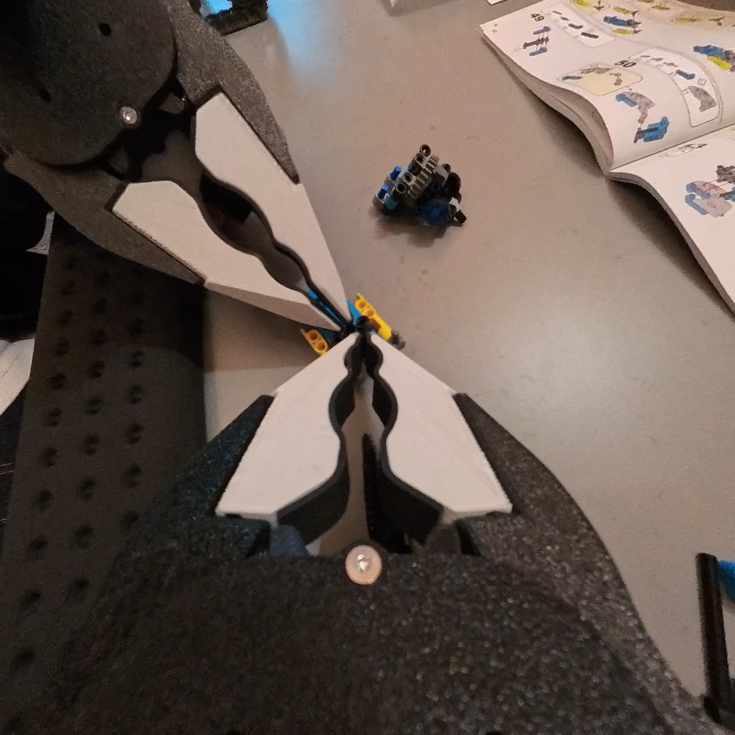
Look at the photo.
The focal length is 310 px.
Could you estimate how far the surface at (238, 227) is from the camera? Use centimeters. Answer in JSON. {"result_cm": 22.1}
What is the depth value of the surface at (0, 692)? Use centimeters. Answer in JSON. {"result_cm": 12.6}
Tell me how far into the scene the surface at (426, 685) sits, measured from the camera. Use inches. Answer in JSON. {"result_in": 1.6}
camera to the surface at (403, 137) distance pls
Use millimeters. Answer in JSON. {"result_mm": 231}
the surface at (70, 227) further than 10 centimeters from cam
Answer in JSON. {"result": true}
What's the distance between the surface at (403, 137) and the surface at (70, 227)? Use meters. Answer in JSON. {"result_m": 0.246}
